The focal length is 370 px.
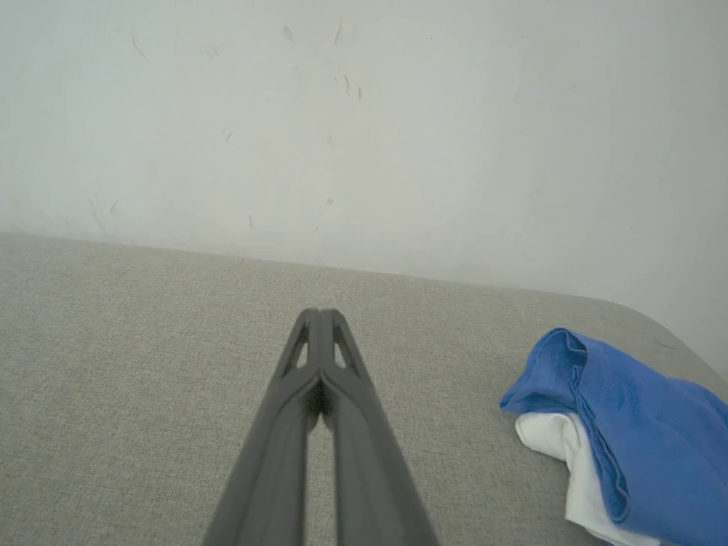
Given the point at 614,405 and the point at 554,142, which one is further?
the point at 554,142

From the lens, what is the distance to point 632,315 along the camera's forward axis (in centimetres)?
51.8

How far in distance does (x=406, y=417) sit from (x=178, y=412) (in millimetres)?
155

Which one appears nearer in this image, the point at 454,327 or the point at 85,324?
the point at 85,324

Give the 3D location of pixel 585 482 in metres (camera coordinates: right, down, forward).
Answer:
(0.125, 0.119, 0.223)

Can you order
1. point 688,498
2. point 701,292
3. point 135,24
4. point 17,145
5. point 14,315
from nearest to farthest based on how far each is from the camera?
1. point 688,498
2. point 14,315
3. point 135,24
4. point 17,145
5. point 701,292

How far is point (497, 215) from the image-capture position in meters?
0.59

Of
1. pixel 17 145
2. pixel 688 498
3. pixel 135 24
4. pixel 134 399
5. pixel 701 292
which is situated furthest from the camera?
pixel 701 292

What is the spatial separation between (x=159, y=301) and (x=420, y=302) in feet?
0.88

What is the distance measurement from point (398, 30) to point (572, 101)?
24.3 centimetres

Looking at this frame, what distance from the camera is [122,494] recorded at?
19.0 centimetres

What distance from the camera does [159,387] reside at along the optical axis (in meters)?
0.25

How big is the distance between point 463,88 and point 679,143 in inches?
12.05

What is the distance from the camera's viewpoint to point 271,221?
59.5 centimetres

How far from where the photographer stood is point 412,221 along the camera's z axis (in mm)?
595

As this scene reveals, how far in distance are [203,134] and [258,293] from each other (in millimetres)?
292

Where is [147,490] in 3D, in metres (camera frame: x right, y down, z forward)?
(-0.120, 0.121, 0.194)

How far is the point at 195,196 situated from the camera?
0.57 meters

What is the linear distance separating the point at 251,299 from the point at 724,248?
717 millimetres

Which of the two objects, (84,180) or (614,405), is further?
(84,180)

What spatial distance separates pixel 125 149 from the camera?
1.742 feet

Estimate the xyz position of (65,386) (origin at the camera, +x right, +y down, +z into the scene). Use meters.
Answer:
(-0.206, 0.079, 0.236)

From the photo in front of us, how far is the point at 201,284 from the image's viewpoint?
378 millimetres
